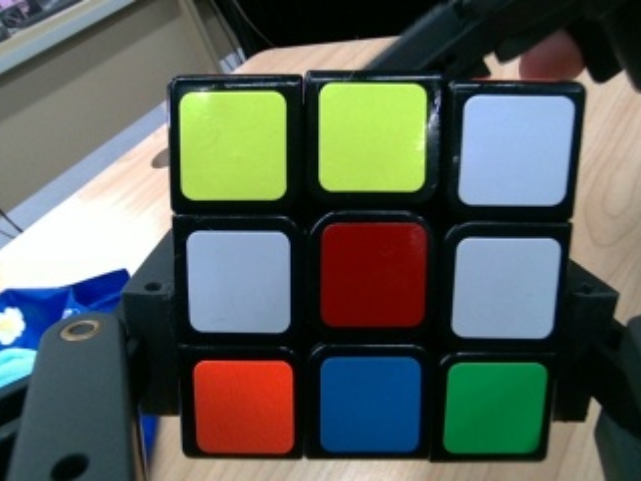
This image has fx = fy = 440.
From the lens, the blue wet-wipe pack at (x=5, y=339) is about 24.0 cm away.
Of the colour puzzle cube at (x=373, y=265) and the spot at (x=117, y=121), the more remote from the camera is the spot at (x=117, y=121).
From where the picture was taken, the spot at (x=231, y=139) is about 6.5 cm away.
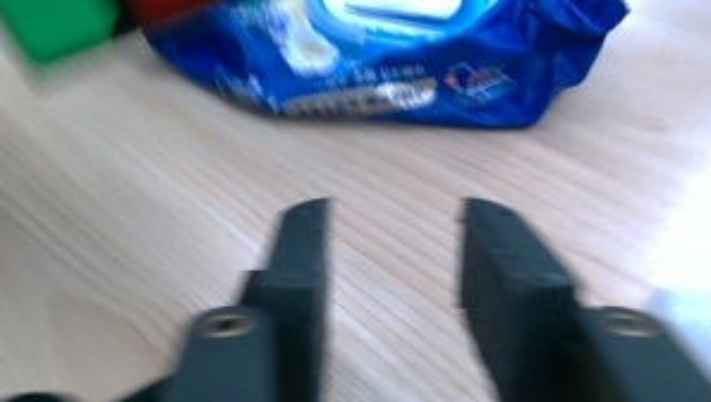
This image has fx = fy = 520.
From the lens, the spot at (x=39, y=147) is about 19.7 cm away.
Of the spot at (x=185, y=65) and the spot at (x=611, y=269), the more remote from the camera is the spot at (x=185, y=65).
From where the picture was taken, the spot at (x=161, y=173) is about 19.1 cm away.
